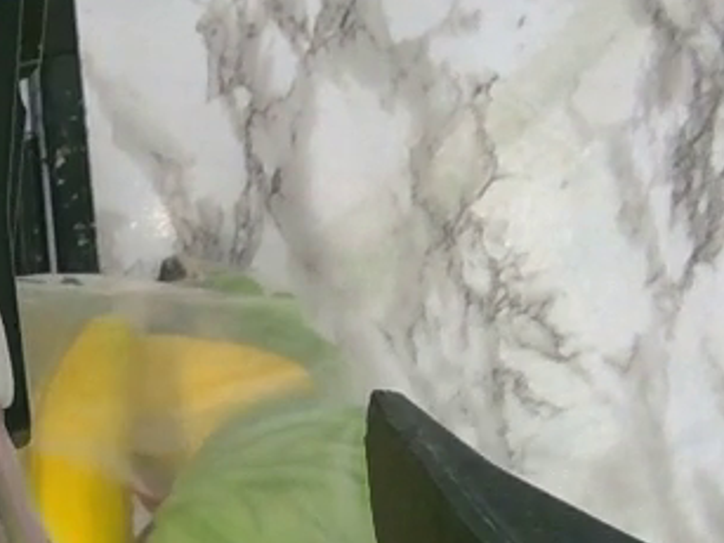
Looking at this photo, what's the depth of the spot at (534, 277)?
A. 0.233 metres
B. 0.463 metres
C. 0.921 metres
B
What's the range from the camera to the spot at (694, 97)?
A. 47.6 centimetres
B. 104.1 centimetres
A
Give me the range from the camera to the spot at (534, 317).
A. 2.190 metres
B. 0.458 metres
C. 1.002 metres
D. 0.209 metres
B
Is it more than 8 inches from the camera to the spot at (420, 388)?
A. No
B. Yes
B
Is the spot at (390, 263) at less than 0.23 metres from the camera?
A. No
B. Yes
A
